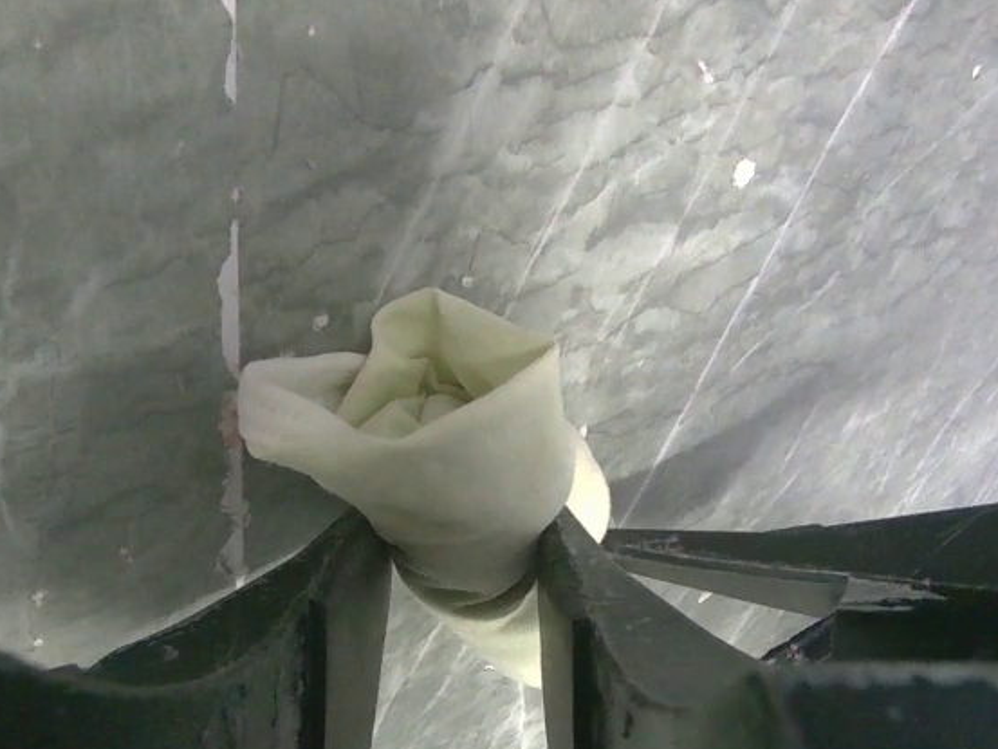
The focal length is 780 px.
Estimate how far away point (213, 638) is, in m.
0.08
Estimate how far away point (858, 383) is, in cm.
27.2
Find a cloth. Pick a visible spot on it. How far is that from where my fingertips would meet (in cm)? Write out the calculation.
Where the fingertips would meet: at (462, 511), depth ≈ 14.9 cm
Cloth: at (425, 428), depth ≈ 11.4 cm
Ahead = object depth − fingertip depth = 11.4 − 14.9 = -3.5 cm
Right of the fingertips ≈ -0.4 cm
Down from the fingertips ≈ -1.6 cm
Distance = √(ahead² + right² + down²) = √((-3.5)² + (-0.4)² + (-1.6)²) = 3.9 cm
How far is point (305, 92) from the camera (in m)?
0.11
